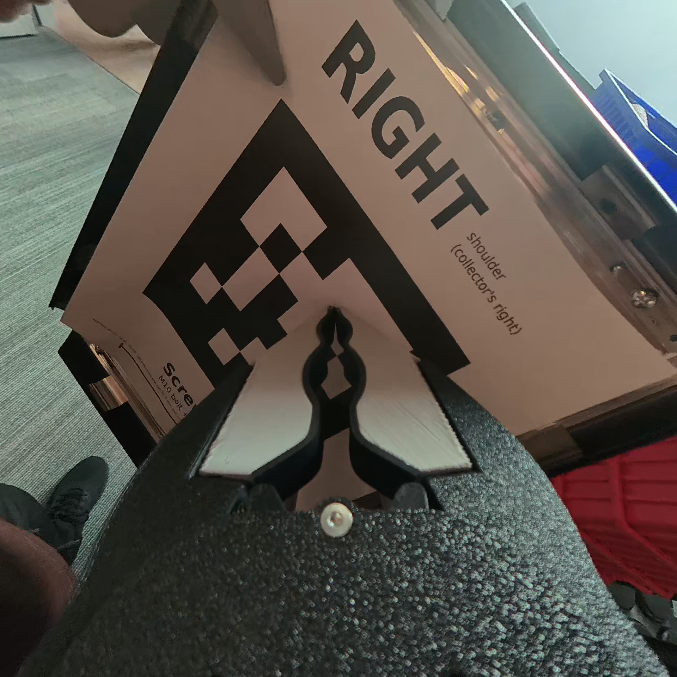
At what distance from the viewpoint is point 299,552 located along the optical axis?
0.047m

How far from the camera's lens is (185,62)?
0.136m

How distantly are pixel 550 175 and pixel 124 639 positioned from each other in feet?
0.509

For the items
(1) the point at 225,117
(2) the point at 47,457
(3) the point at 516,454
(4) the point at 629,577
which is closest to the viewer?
(3) the point at 516,454

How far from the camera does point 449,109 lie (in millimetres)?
107

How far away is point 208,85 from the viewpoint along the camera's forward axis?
13.7 cm

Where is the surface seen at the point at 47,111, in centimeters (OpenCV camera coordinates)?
(-136.2, -106.3, 133.1)

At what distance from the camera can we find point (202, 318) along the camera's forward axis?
0.580ft

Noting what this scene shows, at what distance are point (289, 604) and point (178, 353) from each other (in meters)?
0.183

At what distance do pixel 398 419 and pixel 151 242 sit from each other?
0.590 feet

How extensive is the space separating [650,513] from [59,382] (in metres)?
1.451

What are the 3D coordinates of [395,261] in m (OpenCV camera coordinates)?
(0.025, -0.034, 0.127)

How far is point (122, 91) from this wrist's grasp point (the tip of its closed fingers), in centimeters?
228.5

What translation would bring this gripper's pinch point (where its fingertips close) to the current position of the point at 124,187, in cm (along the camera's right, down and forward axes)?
(-12.5, -7.5, 1.4)

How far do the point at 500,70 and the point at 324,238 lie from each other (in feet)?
0.285

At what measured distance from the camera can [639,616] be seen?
4.424 ft

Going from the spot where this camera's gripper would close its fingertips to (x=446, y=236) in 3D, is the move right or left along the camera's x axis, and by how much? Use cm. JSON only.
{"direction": "right", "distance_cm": 4.5}

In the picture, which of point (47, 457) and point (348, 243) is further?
point (47, 457)

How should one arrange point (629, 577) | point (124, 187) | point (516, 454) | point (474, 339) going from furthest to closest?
point (629, 577) > point (124, 187) > point (474, 339) > point (516, 454)

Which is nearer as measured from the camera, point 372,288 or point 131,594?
point 131,594

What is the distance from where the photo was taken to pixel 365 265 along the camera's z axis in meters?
0.133

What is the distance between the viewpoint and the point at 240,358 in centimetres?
17.4

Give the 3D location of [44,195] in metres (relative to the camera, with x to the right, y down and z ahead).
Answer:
(-1.197, -0.581, 1.157)

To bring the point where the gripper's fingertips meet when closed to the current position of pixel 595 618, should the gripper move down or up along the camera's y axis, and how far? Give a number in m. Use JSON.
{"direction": "down", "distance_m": 0.056}

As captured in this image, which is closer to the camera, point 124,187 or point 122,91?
point 124,187

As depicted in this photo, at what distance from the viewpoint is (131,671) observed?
0.036 metres

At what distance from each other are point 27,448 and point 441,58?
4.121 feet
